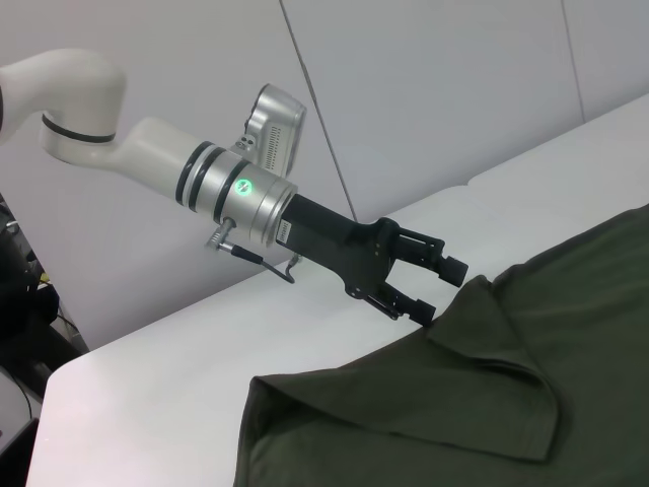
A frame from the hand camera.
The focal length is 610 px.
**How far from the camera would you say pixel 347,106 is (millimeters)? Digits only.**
837

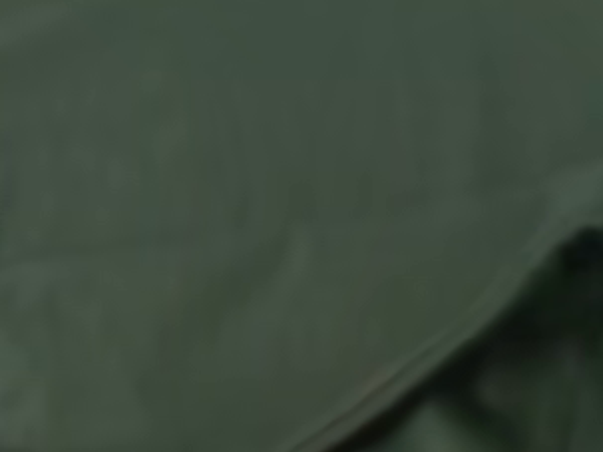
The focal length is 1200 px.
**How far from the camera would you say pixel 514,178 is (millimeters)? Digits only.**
323

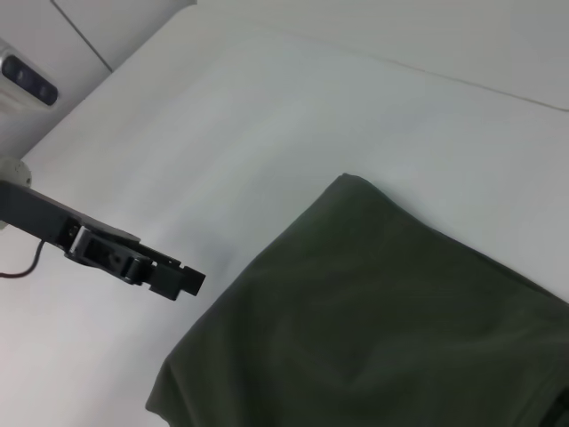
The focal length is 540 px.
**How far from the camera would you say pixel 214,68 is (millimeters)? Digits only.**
697

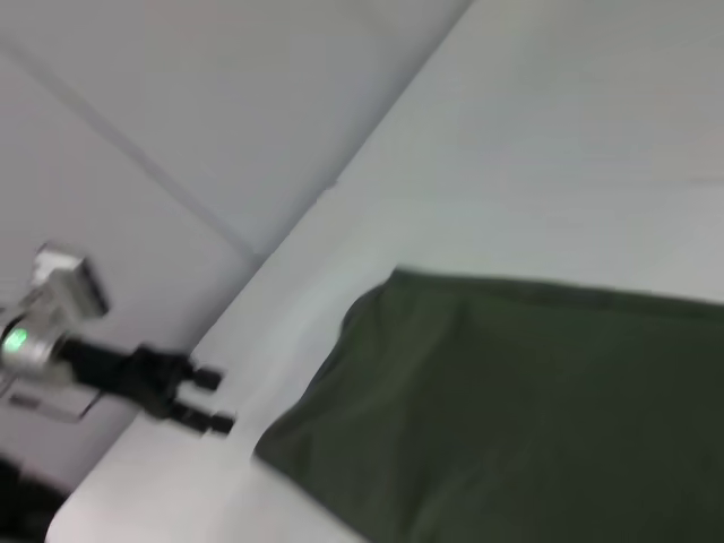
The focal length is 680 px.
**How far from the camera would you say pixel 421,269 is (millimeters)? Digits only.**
669

